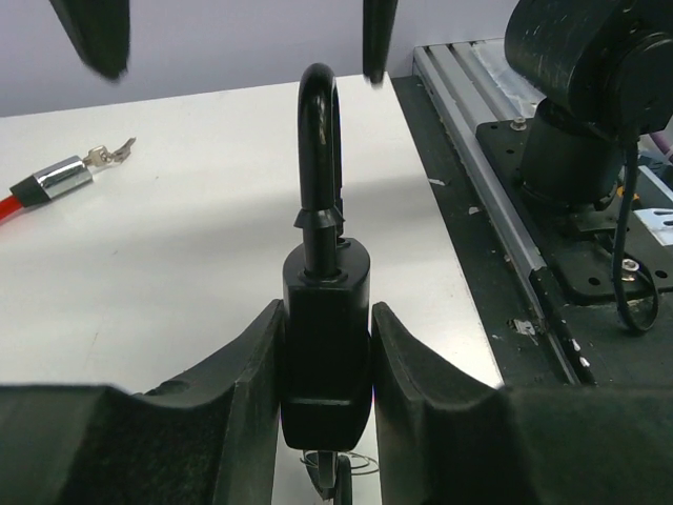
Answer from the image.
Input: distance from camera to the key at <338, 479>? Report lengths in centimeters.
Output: ~13.3 centimeters
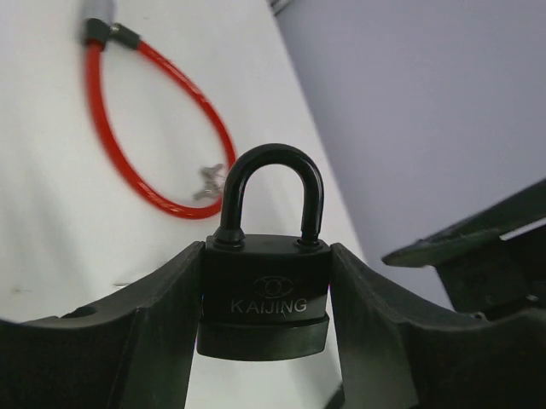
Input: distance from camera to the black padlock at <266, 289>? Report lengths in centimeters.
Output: ~12.9 centimeters
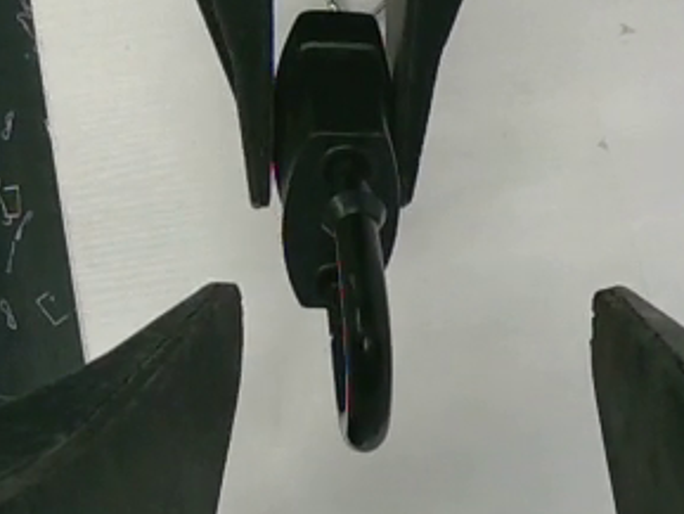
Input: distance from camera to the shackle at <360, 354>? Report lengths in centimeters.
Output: ~16.9 centimeters
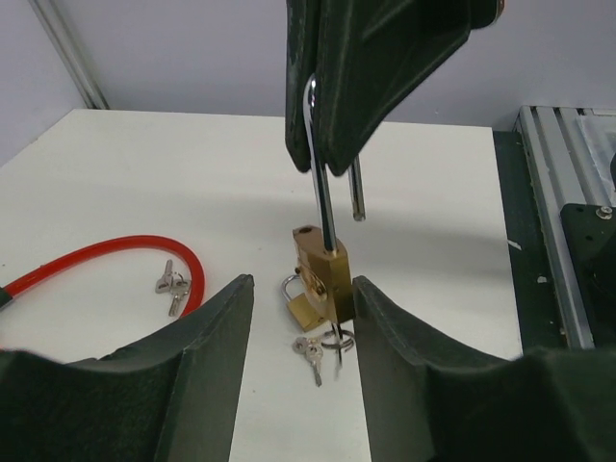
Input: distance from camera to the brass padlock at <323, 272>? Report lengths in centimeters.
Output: ~12.0 centimeters
